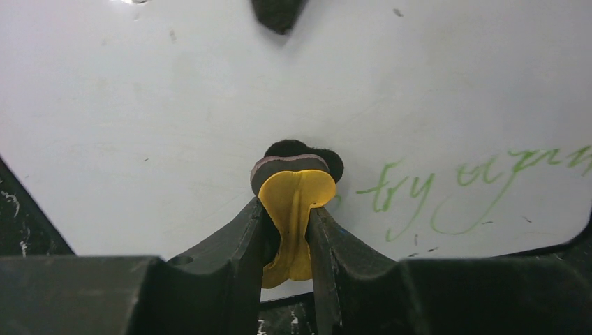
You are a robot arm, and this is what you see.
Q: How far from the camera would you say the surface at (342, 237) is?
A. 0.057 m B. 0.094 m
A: B.
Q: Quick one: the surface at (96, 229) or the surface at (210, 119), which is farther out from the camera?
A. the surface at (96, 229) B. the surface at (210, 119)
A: A.
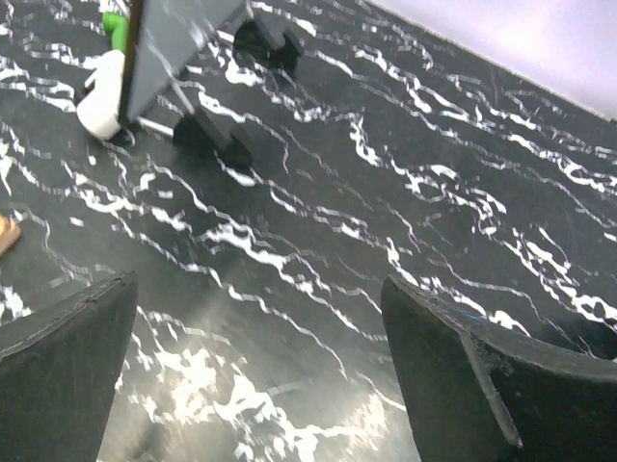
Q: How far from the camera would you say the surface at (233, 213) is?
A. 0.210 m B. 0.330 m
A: B.
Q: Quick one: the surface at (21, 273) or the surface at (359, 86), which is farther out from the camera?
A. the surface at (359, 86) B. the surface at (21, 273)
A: A.
